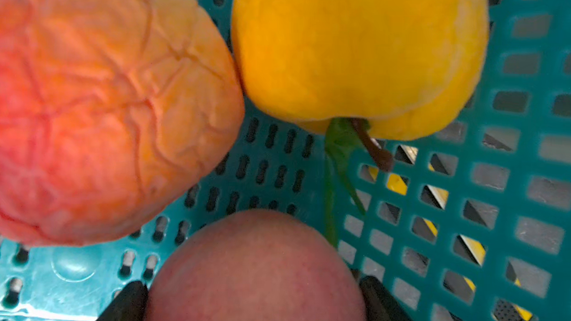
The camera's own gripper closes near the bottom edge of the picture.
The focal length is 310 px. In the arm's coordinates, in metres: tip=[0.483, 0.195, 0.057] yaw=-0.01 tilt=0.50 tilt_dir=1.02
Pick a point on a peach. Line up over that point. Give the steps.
Peach: pixel (255, 313)
Going straight down, the gripper lands at: (252, 307)
Gap right in the picture ~ -0.006 m
Gap up in the picture ~ 0.013 m
Picture right, in the arm's axes = (cos(yaw), sin(yaw)) = (cos(-0.01), sin(-0.01)) = (1.000, -0.010)
Picture up, in the arm's axes = (-sin(yaw), cos(yaw)) = (0.010, 1.000)
Move = gap right * picture right + gap up * picture up = -0.006 * (1.000, -0.010) + 0.013 * (0.010, 1.000) = (-0.006, 0.013) m
Goal = tip + move = (0.483, 0.195) + (-0.006, 0.013) = (0.477, 0.208) m
Distance to move = sqrt((-0.006)**2 + 0.013**2) = 0.014 m
Lined up before moving (within 0.02 m)? 0.014 < 0.02, so yes
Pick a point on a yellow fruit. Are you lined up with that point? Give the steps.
Yellow fruit: pixel (360, 7)
Going straight down, the gripper lands at: (252, 307)
Gap right in the picture ~ 0.015 m
Gap up in the picture ~ 0.077 m
Picture right, in the arm's axes = (cos(yaw), sin(yaw)) = (cos(-0.01), sin(-0.01)) = (1.000, -0.010)
Picture up, in the arm's axes = (-sin(yaw), cos(yaw)) = (0.010, 1.000)
Move = gap right * picture right + gap up * picture up = 0.015 * (1.000, -0.010) + 0.077 * (0.010, 1.000) = (0.016, 0.077) m
Goal = tip + move = (0.483, 0.195) + (0.016, 0.077) = (0.499, 0.272) m
Distance to move = sqrt(0.016**2 + 0.077**2) = 0.079 m
Lined up (within 0.02 m)? 0.079 >= 0.02, so no
